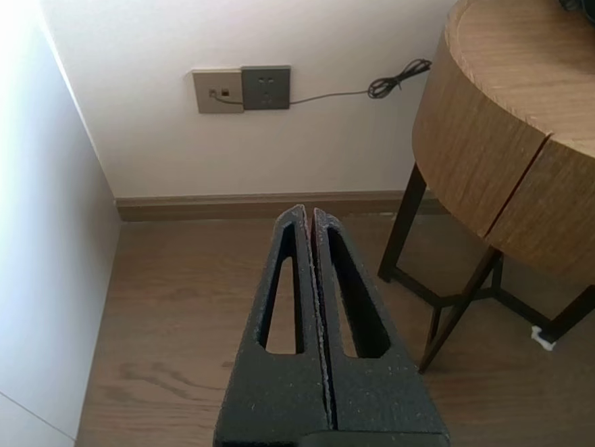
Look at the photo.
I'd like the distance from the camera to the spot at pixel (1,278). 57.0 cm
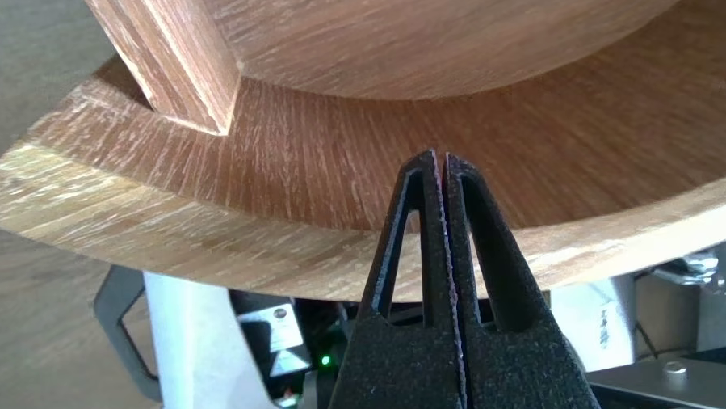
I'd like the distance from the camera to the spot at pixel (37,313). 81.6 cm
